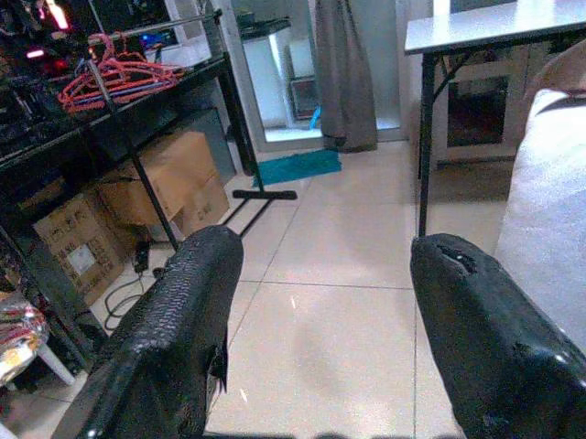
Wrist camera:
Prompt: Find a rack. Give the pixel, then the depth in mm.
Response: [56, 118], 1127 millimeters

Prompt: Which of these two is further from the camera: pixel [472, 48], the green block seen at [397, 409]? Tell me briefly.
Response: This photo doesn't show any green block.

